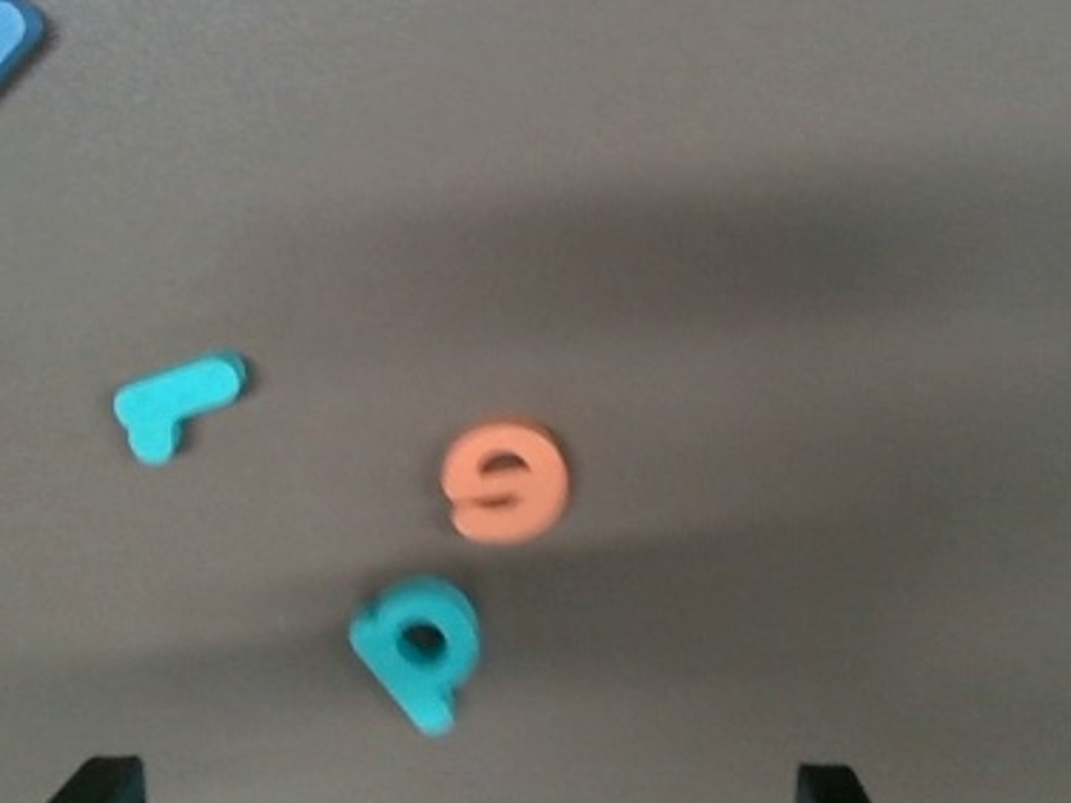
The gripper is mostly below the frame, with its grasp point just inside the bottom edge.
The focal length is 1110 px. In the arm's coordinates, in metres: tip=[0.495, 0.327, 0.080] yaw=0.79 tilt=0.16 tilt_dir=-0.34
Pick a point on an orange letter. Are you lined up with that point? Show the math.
Orange letter: at (505, 476)
Spot straight below the gripper: (474, 564)
Gap right in the picture ~ 0.007 m
Gap up in the picture ~ 0.023 m
Picture right, in the arm's axes = (cos(yaw), sin(yaw)) = (cos(0.79), sin(0.79)) = (0.704, 0.710)
Picture up, in the arm's axes = (-sin(yaw), cos(yaw)) = (-0.710, 0.704)
Move = gap right * picture right + gap up * picture up = 0.007 * (0.704, 0.710) + 0.023 * (-0.710, 0.704) = (-0.011, 0.021) m
New position = tip + move = (0.495, 0.327) + (-0.011, 0.021) = (0.484, 0.348) m
Length of the move = sqrt((-0.011)**2 + 0.021**2) = 0.024 m
Lined up (within 0.02 m)? 0.024 >= 0.02, so no
